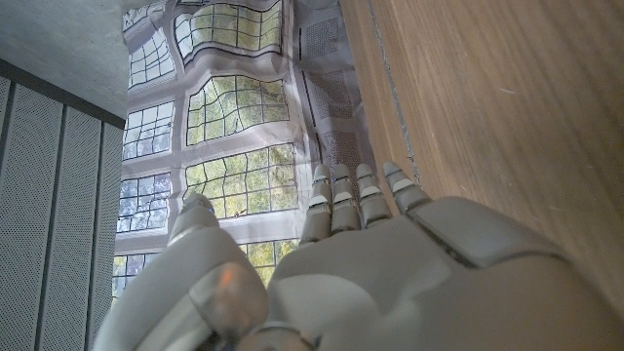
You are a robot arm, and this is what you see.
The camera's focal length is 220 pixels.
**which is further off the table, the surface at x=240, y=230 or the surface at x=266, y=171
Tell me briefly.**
The surface at x=240, y=230 is higher.

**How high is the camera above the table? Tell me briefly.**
It's 4.5 inches up.

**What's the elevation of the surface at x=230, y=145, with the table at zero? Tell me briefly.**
Its height is 15.2 inches.

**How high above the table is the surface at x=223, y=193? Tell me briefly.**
It's 16.5 inches up.

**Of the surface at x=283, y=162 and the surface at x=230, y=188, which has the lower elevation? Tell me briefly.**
It's the surface at x=283, y=162.

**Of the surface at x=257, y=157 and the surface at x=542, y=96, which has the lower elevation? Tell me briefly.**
The surface at x=542, y=96 is lower.

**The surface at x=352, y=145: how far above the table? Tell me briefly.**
Its height is 2.1 inches.

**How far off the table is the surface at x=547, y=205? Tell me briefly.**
It's 0.0 inches up.

